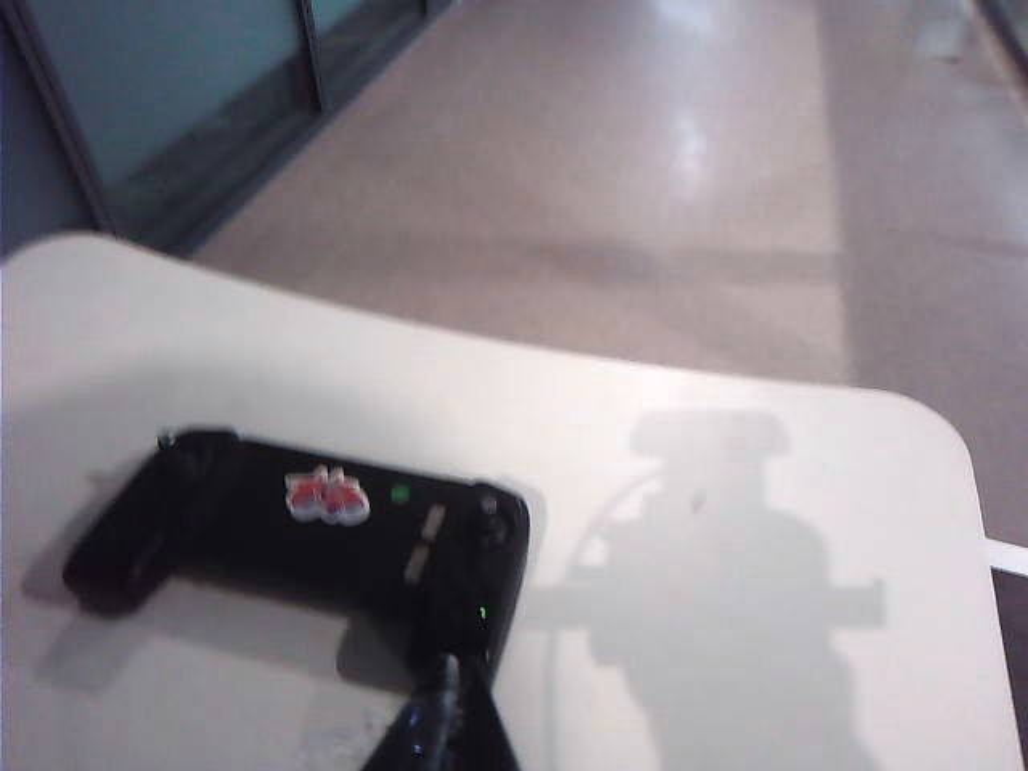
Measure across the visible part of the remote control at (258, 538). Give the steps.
Actual size ≈ 20.6 cm
Edges: (106, 510), (517, 586)
Size in the image = √((517 - 106)² + (586 - 510)²) = 418 px
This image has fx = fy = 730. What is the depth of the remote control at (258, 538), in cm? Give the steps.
Distance = focal length · actual size / size in the image = 730 · 20.6 / 418 = 36.0 cm
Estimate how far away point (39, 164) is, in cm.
127.0
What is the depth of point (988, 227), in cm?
178.6
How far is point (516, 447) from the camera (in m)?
0.457
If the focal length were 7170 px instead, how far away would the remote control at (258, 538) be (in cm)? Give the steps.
Distance = focal length · actual size / size in the image = 7170 · 20.6 / 418 = 353.4 cm
